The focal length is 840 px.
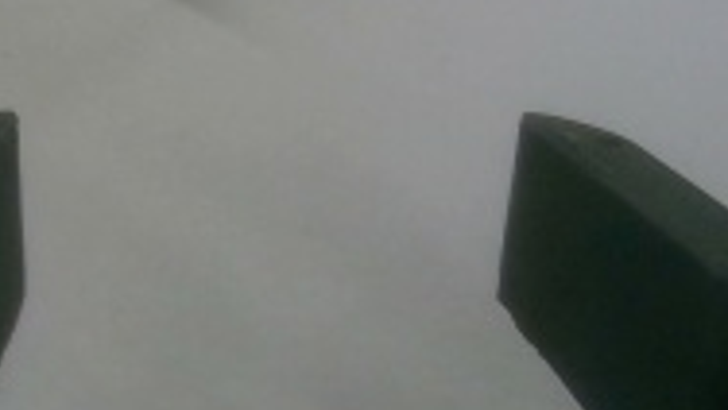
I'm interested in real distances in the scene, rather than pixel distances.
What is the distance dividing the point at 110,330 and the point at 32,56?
8.4 centimetres

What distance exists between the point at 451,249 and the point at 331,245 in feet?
0.090

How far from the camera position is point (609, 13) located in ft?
0.872

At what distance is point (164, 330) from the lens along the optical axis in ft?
0.565

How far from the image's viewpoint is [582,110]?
0.237 metres

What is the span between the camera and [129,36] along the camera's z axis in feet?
0.726

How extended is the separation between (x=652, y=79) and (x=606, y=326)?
0.177m

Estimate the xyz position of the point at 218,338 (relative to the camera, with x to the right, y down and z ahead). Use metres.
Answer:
(-0.030, 0.027, 0.174)

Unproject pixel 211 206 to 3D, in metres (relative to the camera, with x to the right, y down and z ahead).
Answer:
(-0.035, 0.001, 0.193)

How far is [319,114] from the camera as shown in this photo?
0.714 ft

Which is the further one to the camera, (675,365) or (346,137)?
(346,137)

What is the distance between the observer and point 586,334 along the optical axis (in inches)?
3.63

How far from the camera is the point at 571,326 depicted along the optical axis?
0.310ft

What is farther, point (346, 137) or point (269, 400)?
point (346, 137)

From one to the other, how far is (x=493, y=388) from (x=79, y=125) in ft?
0.363

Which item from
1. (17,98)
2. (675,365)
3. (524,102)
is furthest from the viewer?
(524,102)

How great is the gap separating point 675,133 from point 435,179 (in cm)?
6.9

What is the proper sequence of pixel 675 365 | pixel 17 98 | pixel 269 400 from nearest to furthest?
pixel 675 365, pixel 269 400, pixel 17 98

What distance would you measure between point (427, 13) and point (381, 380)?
11.8 centimetres

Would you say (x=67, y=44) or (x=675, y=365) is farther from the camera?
(x=67, y=44)

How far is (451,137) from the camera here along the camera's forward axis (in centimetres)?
22.2

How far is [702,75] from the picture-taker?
25.5cm

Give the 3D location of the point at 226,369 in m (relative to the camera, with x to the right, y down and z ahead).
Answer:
(-0.028, 0.033, 0.171)
